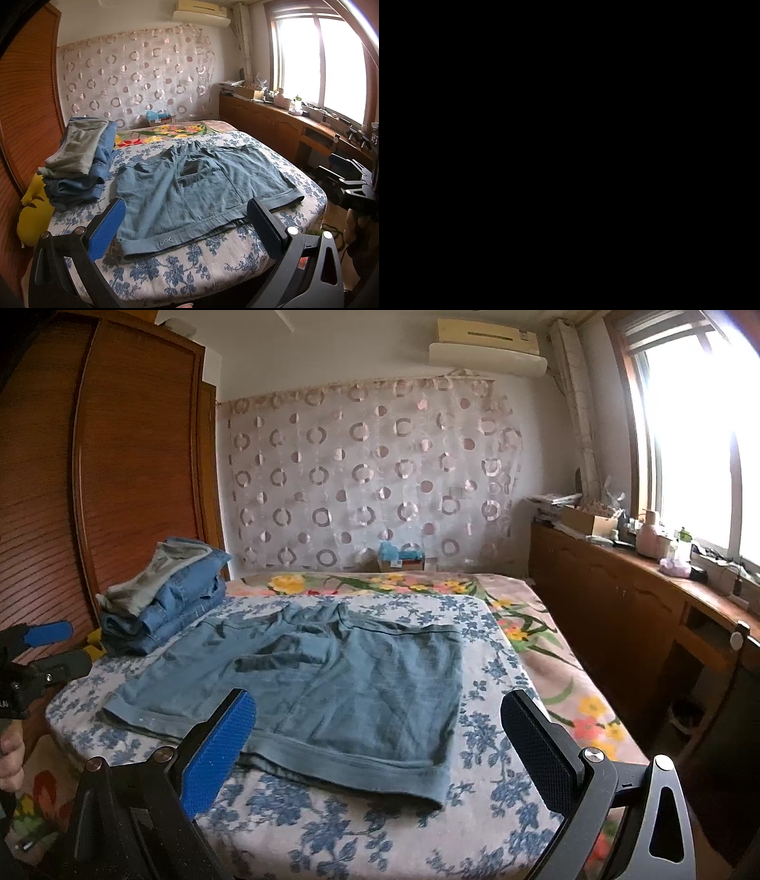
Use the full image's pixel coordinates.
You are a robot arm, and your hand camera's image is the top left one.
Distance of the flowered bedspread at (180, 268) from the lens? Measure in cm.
16.8
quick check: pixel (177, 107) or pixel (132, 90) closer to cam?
pixel (132, 90)
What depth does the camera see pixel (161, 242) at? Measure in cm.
20.1
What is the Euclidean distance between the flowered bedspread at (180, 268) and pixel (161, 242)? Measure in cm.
5.3
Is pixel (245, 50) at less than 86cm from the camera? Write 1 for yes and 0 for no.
0
